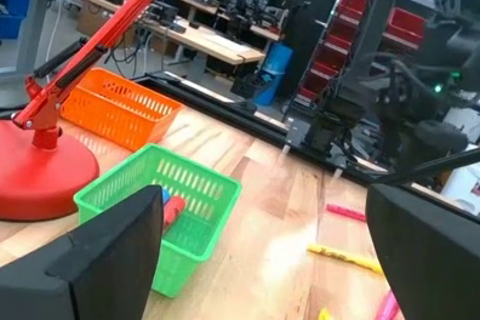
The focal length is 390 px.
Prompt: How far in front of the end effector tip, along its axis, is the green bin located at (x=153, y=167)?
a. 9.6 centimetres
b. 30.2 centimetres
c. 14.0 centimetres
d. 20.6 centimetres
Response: b.

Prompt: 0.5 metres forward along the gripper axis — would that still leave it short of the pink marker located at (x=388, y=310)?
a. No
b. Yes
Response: a.

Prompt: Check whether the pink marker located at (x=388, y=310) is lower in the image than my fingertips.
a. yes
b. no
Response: a.

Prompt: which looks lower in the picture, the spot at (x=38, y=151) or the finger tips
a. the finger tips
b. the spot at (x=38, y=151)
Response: a.

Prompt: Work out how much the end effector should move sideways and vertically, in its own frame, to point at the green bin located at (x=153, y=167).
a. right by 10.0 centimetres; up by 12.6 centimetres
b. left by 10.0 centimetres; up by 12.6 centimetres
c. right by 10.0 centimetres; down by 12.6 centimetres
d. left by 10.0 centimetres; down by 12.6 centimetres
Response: d.

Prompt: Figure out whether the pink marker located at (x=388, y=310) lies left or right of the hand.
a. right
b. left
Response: a.

